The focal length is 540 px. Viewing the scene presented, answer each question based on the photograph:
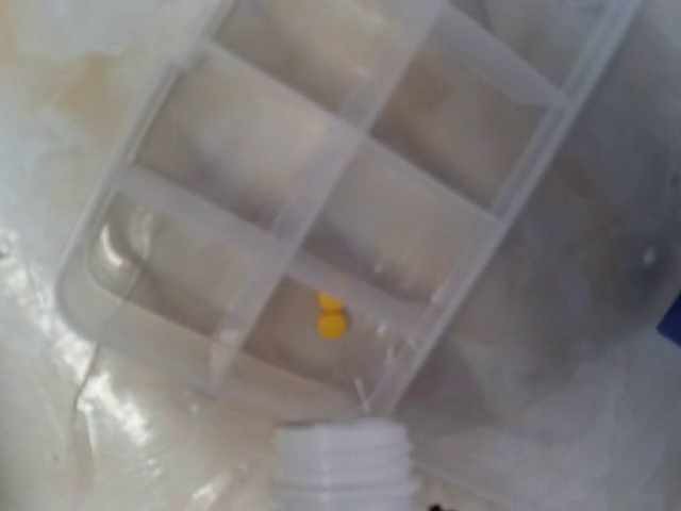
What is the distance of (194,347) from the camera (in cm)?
10.9

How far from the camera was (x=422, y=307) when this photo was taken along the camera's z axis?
0.387ft

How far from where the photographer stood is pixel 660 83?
0.381 ft

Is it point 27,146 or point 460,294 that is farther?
point 460,294

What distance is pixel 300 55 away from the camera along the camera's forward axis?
9.7 cm

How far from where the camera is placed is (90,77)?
9.0 centimetres

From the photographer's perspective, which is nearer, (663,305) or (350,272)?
(350,272)

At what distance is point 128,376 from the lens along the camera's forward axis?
0.11 meters

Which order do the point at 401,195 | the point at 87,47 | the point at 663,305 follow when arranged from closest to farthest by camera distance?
1. the point at 87,47
2. the point at 401,195
3. the point at 663,305

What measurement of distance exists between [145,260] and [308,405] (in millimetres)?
48

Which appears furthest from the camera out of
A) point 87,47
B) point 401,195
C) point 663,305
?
point 663,305

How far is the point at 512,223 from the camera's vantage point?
0.12 meters

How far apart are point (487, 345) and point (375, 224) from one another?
0.138ft

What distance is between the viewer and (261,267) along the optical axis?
0.11 metres

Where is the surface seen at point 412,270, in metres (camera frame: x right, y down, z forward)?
(0.016, 0.003, 0.115)

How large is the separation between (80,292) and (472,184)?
0.08 metres

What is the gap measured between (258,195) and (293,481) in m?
0.05

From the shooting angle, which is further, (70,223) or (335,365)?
(335,365)

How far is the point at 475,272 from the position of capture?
11.8cm

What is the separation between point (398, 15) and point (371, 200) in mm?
37

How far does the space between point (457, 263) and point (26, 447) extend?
0.10 metres

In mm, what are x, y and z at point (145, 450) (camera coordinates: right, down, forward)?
(-42, 43, 113)

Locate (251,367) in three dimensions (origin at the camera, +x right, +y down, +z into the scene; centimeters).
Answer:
(-1.8, 2.4, 11.3)
